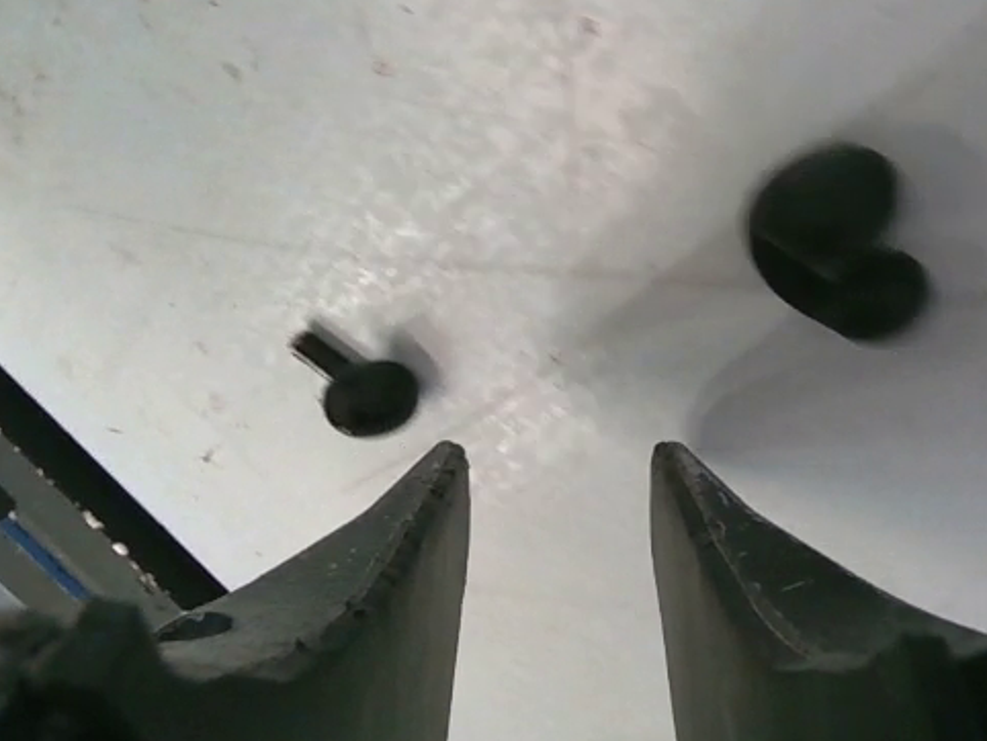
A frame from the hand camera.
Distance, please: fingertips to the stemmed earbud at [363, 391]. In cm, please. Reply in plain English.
The gap from the gripper tips to the stemmed earbud at [363, 391] is around 4.4 centimetres.
